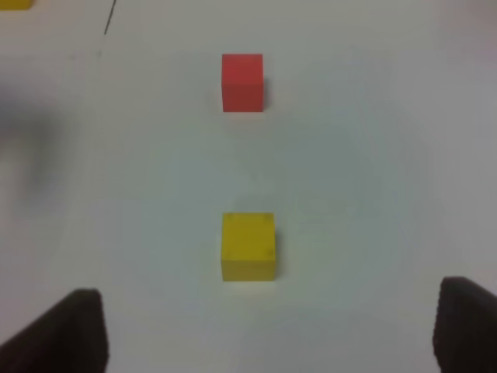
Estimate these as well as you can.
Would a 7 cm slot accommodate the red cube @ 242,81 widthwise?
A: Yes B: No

A

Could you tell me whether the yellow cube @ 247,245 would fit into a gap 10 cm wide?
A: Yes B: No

A

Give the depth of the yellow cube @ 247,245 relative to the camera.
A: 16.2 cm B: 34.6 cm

B

